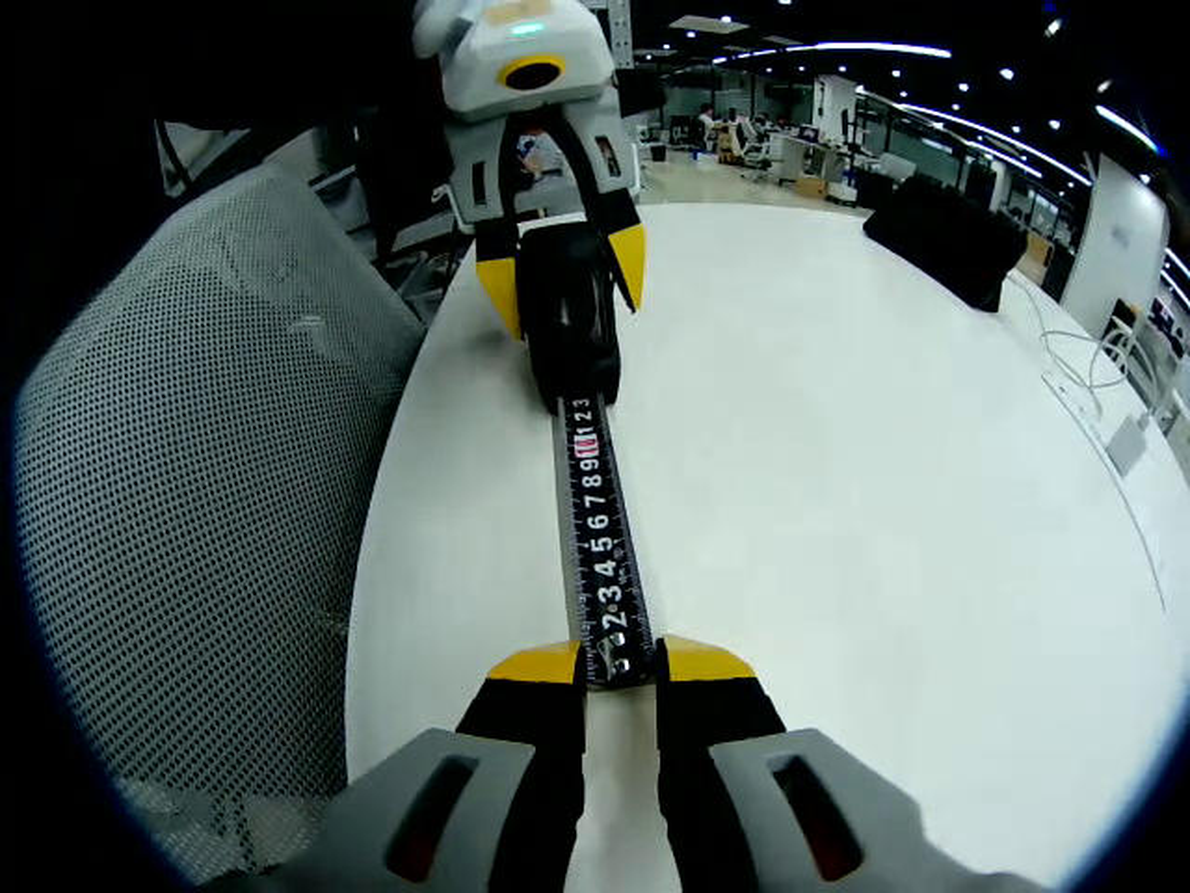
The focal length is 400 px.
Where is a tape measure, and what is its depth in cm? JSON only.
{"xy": [601, 568], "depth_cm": 13.7}
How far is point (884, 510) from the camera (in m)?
0.153
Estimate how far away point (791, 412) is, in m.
0.197
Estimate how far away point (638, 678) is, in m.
0.110
